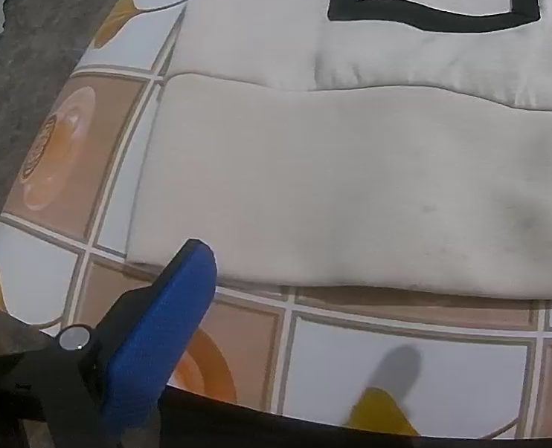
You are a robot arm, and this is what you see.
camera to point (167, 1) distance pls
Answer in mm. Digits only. 259
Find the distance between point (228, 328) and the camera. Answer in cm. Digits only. 18.8
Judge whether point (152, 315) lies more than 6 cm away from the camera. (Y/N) Y
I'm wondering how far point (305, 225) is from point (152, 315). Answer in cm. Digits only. 10.3
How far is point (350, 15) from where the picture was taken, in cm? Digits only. 22.1
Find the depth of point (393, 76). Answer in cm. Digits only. 20.1
